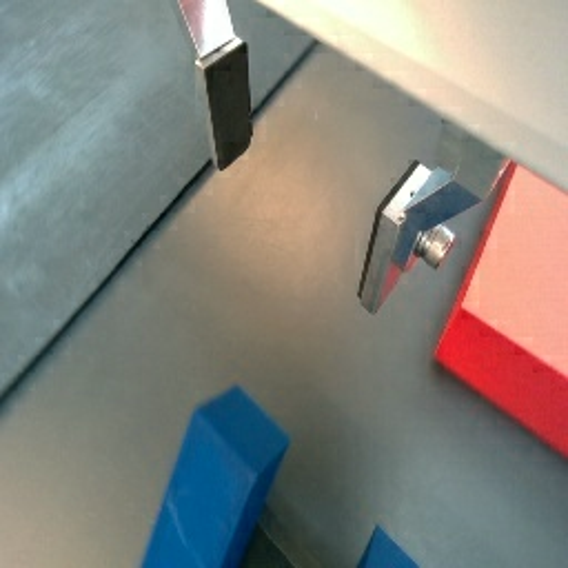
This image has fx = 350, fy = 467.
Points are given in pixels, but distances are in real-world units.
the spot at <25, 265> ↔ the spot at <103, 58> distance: 5 inches
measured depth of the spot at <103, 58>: 11 inches
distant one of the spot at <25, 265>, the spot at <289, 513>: the spot at <25, 265>
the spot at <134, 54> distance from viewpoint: 11 inches
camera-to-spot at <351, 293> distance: 10 inches
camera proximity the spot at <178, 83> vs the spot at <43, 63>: the spot at <43, 63>
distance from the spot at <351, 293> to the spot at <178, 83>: 8 inches
